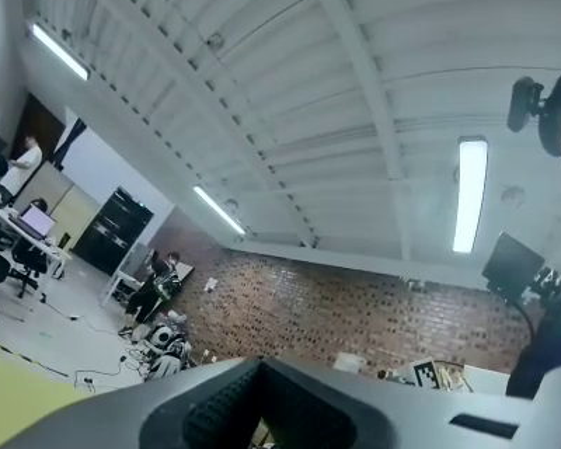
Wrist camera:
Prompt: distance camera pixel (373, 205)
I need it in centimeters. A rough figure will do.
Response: It's roughly 249 cm from the lens.

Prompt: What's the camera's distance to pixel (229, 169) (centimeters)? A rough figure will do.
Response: About 316 cm.

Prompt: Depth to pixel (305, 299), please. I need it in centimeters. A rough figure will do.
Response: 303 cm from the camera.

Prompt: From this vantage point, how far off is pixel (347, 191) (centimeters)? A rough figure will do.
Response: Roughly 251 cm.

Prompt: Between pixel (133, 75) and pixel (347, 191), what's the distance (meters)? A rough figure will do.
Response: Around 3.15 m.

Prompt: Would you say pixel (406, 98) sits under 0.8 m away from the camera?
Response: nope

